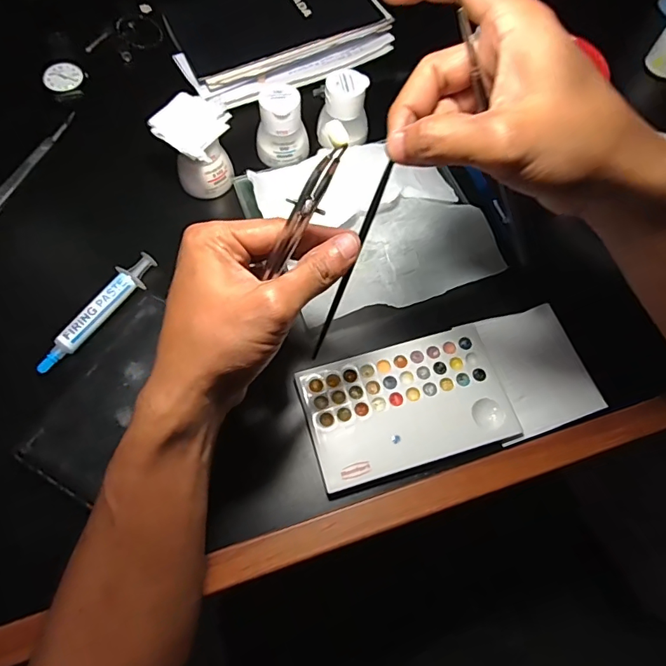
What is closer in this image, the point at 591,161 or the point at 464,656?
the point at 591,161

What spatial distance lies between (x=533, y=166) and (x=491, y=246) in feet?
0.686

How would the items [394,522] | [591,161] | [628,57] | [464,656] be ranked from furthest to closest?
[628,57]
[464,656]
[394,522]
[591,161]

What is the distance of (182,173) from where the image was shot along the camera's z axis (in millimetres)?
435

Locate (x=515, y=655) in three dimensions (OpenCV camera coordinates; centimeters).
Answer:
(19.3, 34.1, 50.7)

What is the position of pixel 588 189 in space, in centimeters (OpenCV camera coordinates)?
(12.2, -6.9, 22.9)

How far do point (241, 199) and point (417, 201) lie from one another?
16.5cm

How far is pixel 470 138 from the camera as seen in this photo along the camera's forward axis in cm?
21.7

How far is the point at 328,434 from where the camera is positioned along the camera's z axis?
0.350 m

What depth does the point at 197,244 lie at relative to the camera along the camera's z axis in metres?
0.253

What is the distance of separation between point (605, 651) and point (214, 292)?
1.714 feet

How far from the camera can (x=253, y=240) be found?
26.5 centimetres

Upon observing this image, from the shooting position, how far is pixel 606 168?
0.702ft

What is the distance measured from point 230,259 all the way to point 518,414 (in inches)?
9.69

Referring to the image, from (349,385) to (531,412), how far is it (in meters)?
0.141

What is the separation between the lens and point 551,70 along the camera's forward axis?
0.693 ft

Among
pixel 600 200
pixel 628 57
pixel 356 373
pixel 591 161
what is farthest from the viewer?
pixel 628 57

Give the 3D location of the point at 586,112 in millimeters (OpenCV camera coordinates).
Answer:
(111, -97, 209)

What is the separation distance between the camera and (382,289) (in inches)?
15.92

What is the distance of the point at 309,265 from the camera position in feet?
0.821

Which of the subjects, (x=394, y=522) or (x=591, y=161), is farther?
(x=394, y=522)

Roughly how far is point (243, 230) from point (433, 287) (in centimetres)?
20.4

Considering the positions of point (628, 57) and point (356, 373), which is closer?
point (356, 373)
